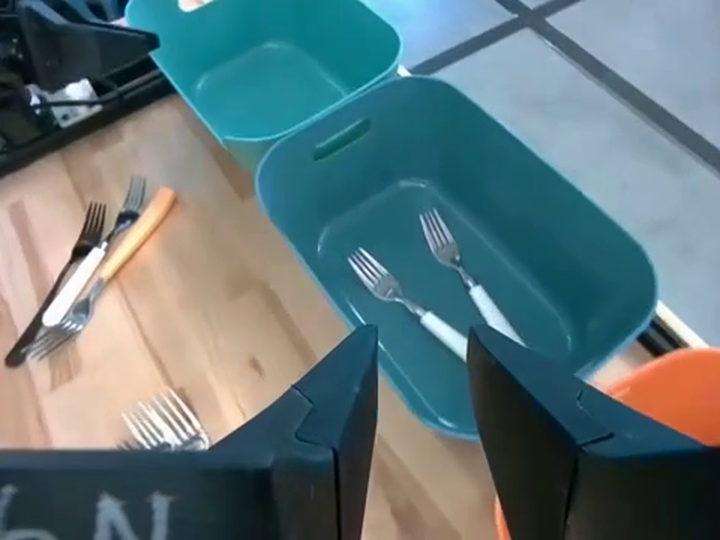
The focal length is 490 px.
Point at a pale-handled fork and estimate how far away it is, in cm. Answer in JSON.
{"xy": [62, 332], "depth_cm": 45.3}
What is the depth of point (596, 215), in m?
0.345
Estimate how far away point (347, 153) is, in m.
0.439
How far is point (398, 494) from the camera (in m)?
0.371
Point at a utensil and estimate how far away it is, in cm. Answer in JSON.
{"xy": [128, 215], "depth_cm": 51.2}
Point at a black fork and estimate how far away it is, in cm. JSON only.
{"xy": [92, 231], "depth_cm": 50.5}
